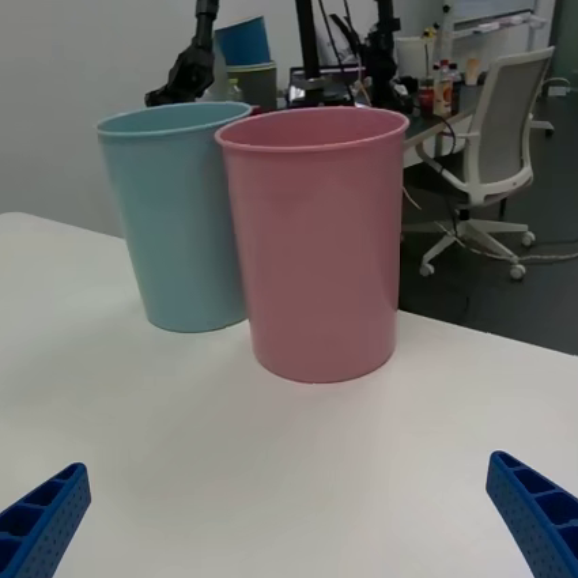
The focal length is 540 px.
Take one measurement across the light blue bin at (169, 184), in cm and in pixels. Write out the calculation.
Real size ≈ 26.3 cm
Opposite edges: (174, 105), (174, 329)
Apparent size = 329 - 105 = 224 px
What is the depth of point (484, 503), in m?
0.375
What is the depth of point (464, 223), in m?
2.657
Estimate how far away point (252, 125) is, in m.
0.507
